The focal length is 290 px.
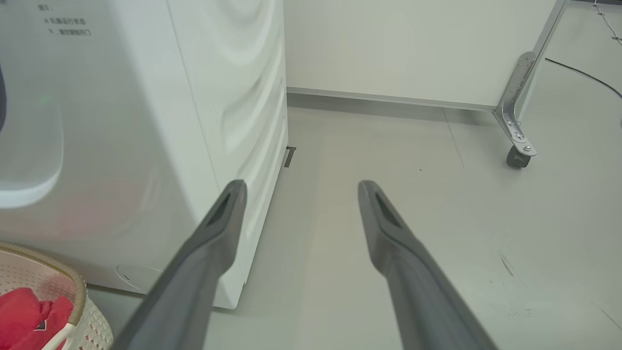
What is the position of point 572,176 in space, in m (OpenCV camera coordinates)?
(0.646, 0.004, 0.729)

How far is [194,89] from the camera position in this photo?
241 millimetres

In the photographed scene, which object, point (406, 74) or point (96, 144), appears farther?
point (406, 74)

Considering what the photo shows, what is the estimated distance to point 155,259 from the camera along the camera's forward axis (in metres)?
0.339

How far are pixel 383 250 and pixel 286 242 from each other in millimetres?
488

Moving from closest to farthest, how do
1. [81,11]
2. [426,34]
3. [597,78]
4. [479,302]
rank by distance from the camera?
[81,11]
[479,302]
[426,34]
[597,78]

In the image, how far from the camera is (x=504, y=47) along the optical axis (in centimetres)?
71.7

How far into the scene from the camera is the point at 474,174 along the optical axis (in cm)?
72.4

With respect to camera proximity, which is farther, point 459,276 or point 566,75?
point 566,75

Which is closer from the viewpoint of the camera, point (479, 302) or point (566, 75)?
point (479, 302)

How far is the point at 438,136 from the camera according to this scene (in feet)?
2.749

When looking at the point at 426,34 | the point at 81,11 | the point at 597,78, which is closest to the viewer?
the point at 81,11

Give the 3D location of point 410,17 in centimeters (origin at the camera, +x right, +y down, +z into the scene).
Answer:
(23.3, -37.2, 69.9)

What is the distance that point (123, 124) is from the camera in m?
0.199

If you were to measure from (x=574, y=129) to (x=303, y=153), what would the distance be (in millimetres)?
833

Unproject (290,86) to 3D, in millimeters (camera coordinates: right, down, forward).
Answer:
(-62, -260, 852)

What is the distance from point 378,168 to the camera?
732 mm

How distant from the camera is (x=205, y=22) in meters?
0.250

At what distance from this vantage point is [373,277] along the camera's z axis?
508 mm

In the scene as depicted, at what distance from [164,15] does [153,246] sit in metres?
0.244

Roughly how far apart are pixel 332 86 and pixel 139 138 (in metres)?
0.696

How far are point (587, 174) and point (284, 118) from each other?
771mm

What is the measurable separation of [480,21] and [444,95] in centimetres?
18.6
